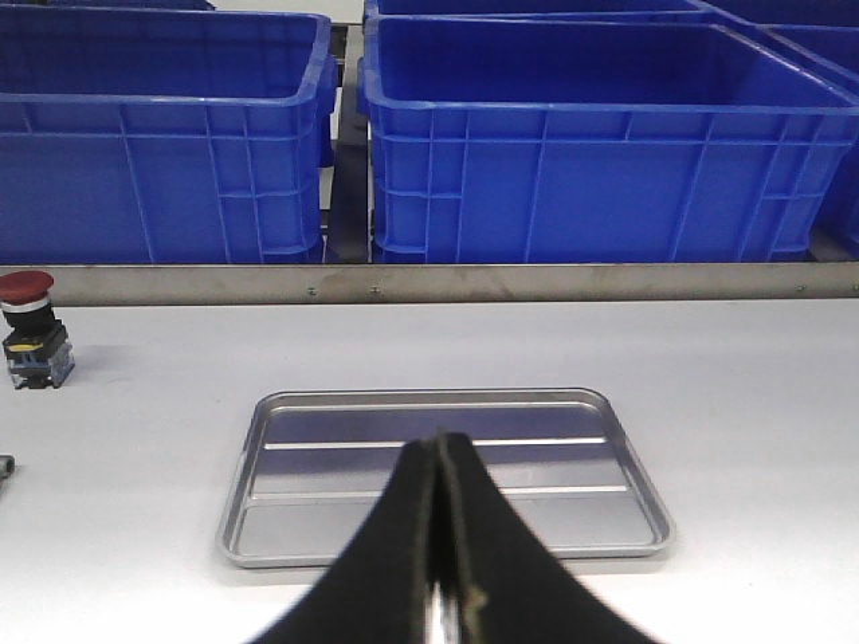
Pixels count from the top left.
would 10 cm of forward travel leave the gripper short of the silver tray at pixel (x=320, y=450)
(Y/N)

Y

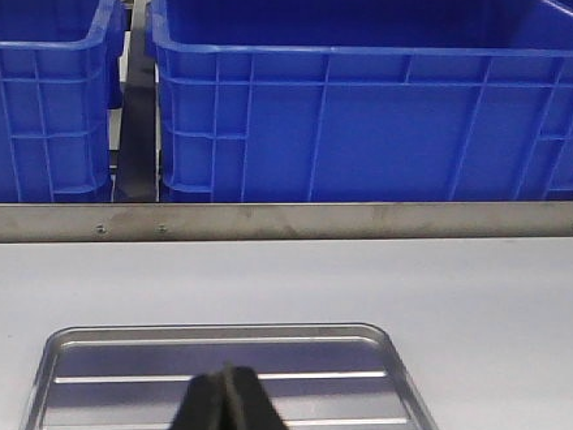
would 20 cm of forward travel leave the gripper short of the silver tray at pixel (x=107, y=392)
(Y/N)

Y

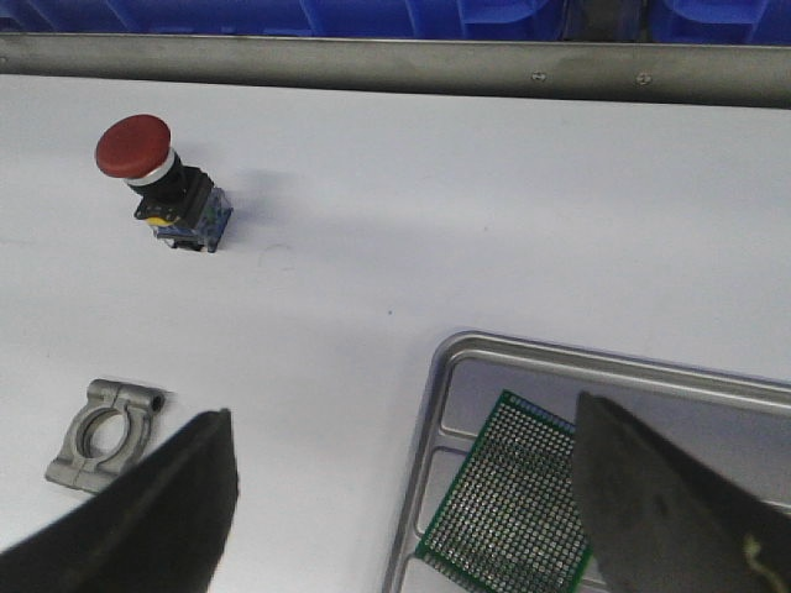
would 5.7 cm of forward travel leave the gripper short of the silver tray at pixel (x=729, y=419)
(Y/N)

Y

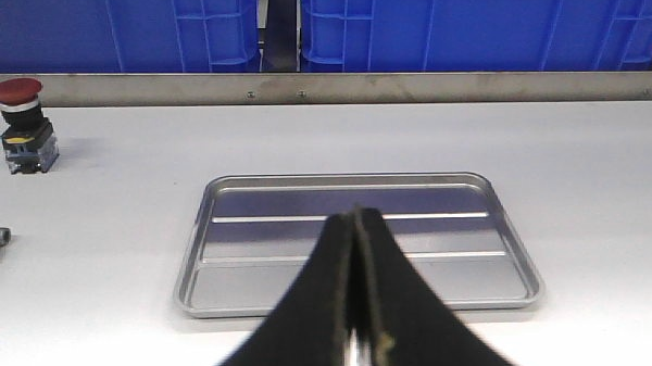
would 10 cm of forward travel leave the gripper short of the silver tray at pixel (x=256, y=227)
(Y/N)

Y

